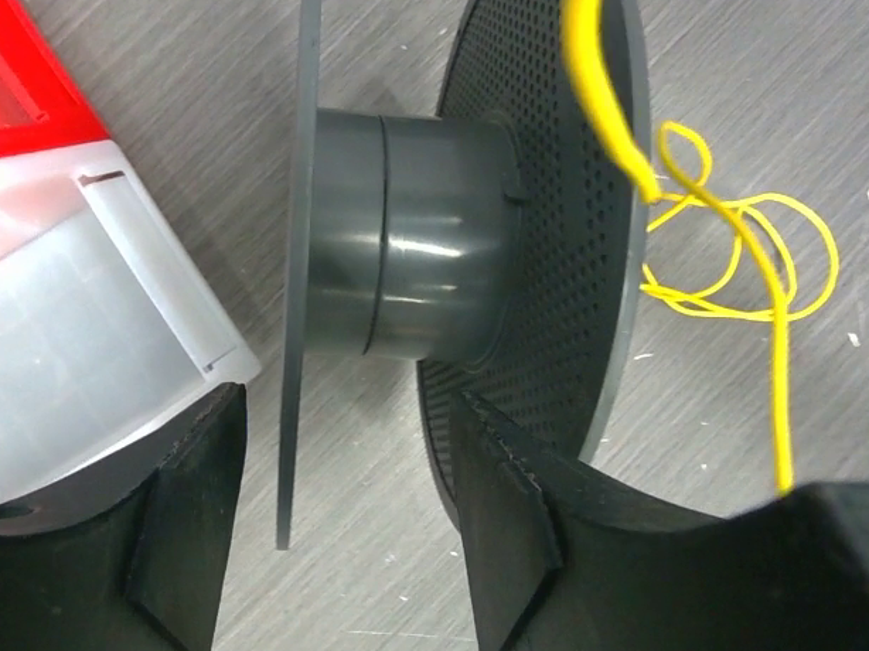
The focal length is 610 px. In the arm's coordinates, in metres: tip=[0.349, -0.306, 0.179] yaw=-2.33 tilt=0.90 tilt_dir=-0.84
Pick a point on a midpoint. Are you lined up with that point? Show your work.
Midpoint: pixel (378, 251)
Going straight down, the gripper lands at: (319, 367)
Error right in the picture ≈ 0.010 m
Error up in the picture ≈ 0.039 m
Picture right, in the arm's axes = (cos(yaw), sin(yaw)) = (cos(-2.33), sin(-2.33)) = (-0.688, -0.725)
Picture up, in the arm's axes = (-sin(yaw), cos(yaw)) = (0.725, -0.688)
Move = error right × picture right + error up × picture up = 0.010 × (-0.688, -0.725) + 0.039 × (0.725, -0.688) = (0.021, -0.034) m
Target = tip + move = (0.349, -0.306) + (0.021, -0.034) = (0.370, -0.340) m
Length of the move = √(0.021² + (-0.034)²) = 0.040 m
Lined up (within 0.02 m)? 0.040 ≥ 0.02, so no
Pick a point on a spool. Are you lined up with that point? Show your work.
Spool: pixel (562, 251)
Going straight down, the gripper lands at: (319, 367)
Error right in the picture ≈ 0.050 m
Error up in the picture ≈ 0.035 m
Picture right, in the arm's axes = (cos(yaw), sin(yaw)) = (cos(-2.33), sin(-2.33)) = (-0.688, -0.725)
Picture up, in the arm's axes = (-sin(yaw), cos(yaw)) = (0.725, -0.688)
Move = error right × picture right + error up × picture up = 0.050 × (-0.688, -0.725) + 0.035 × (0.725, -0.688) = (-0.009, -0.060) m
Target = tip + move = (0.349, -0.306) + (-0.009, -0.060) = (0.340, -0.366) m
Length of the move = √((-0.009)² + (-0.060)²) = 0.061 m
Lined up (within 0.02 m)? 0.061 ≥ 0.02, so no
